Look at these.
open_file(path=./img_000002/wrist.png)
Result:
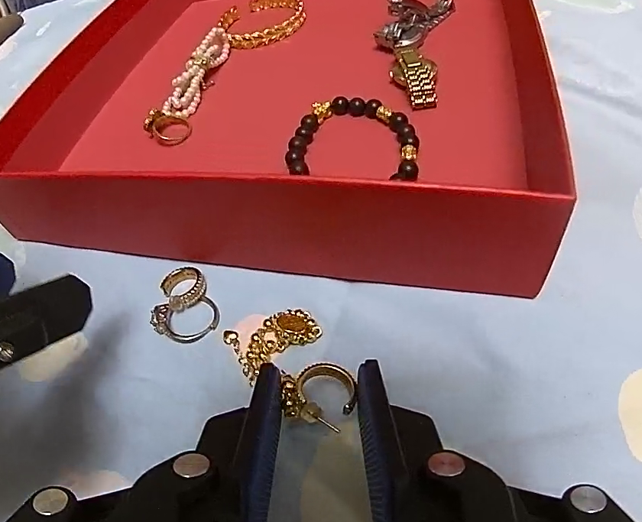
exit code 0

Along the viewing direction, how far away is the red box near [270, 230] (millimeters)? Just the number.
147

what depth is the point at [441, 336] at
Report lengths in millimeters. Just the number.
144

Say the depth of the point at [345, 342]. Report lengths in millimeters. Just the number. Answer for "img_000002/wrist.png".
149

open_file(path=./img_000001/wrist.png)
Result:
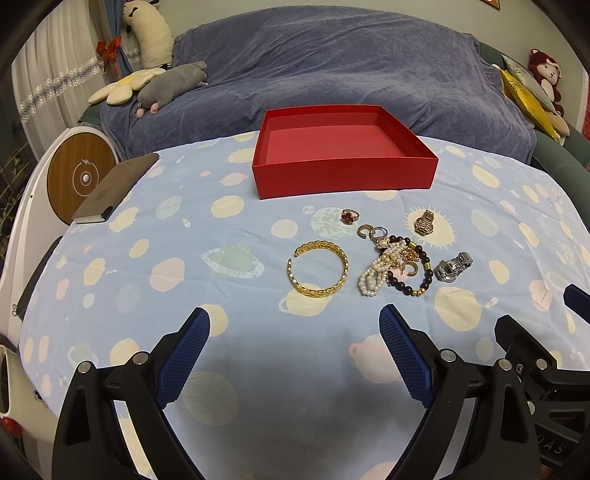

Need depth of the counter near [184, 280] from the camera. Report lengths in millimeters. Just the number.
216

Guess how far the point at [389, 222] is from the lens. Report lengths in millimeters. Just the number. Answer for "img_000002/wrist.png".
131

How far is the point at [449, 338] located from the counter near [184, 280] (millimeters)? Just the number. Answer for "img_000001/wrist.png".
260

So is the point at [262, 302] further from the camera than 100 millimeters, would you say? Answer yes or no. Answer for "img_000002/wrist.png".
Yes

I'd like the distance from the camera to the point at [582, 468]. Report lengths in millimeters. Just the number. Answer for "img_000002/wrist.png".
111

